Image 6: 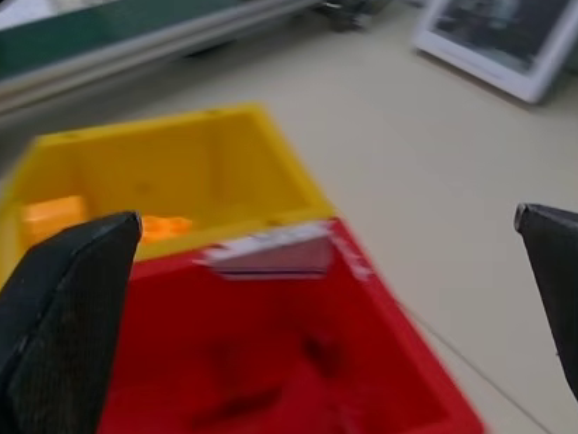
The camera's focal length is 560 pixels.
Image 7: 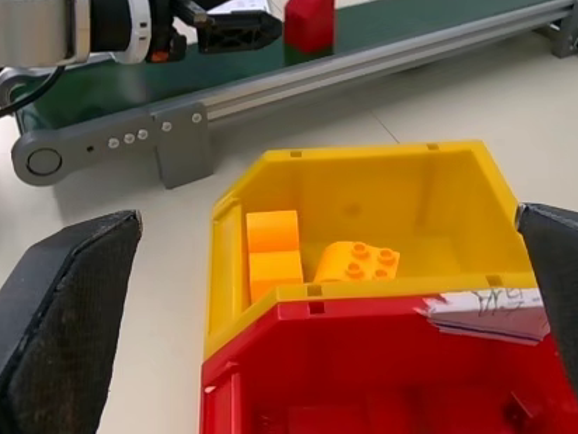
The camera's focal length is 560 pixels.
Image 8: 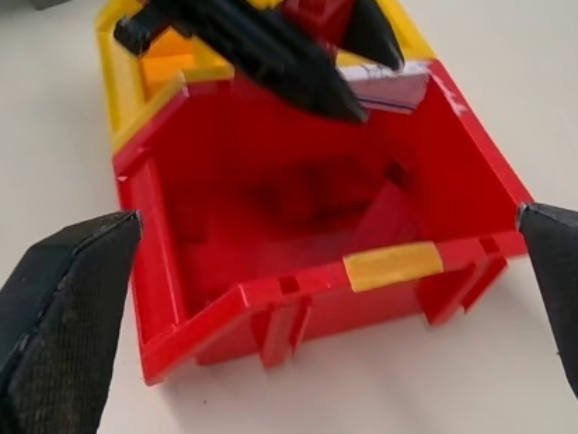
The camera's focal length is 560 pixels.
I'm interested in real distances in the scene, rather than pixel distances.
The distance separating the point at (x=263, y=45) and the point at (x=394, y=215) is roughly 13.1 cm.
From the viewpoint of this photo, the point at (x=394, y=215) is 28.8 cm away.
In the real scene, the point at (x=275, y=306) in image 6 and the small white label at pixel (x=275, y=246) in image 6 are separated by 4.0 cm, point to point.
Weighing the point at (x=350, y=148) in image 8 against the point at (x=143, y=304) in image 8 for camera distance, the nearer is the point at (x=143, y=304) in image 8.
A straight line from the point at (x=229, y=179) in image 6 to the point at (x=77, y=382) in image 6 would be 30.5 cm long.
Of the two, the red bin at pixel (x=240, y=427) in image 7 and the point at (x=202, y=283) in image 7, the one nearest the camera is the red bin at pixel (x=240, y=427) in image 7.
